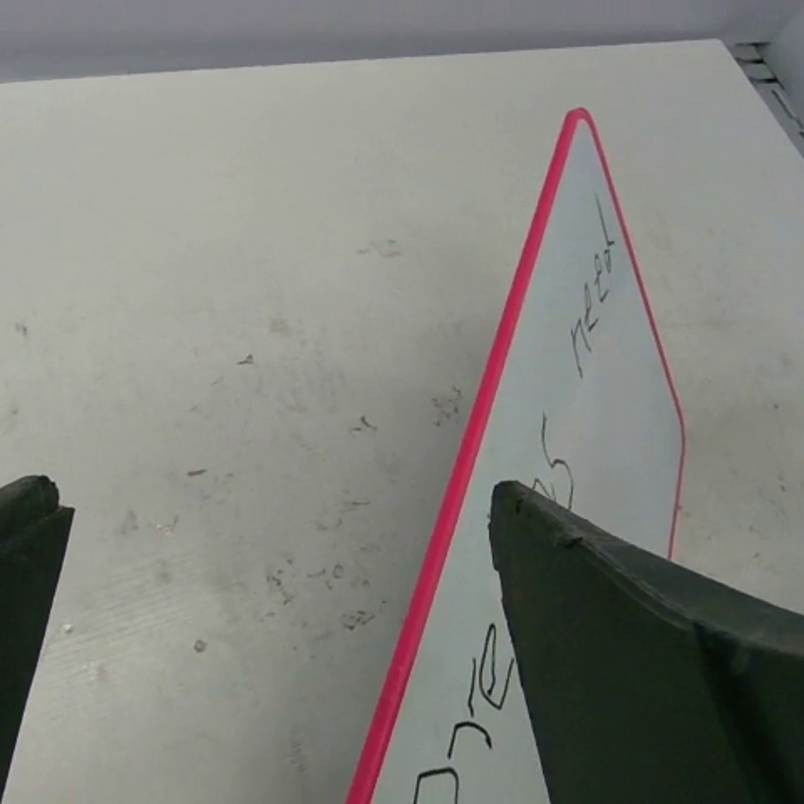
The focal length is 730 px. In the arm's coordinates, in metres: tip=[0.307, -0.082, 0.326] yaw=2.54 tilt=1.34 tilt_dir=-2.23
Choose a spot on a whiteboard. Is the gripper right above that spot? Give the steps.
Whiteboard: at (575, 431)
Going straight down, the gripper lands at: (169, 667)
Offset right in the image ≈ 0.177 m
Offset up in the image ≈ 0.097 m
Image right, in the arm's axes = (cos(yaw), sin(yaw)) = (cos(2.54), sin(2.54)) = (-0.824, 0.566)
Image up, in the arm's axes = (-sin(yaw), cos(yaw)) = (-0.566, -0.824)
Move = offset right × image right + offset up × image up = 0.177 × (-0.824, 0.566) + 0.097 × (-0.566, -0.824) = (-0.201, 0.020) m
New position = tip + move = (0.307, -0.082) + (-0.201, 0.020) = (0.106, -0.062) m
Distance to move = √((-0.201)² + 0.020²) = 0.202 m
Lined up (within 0.02 m)? 0.202 ≥ 0.02, so no
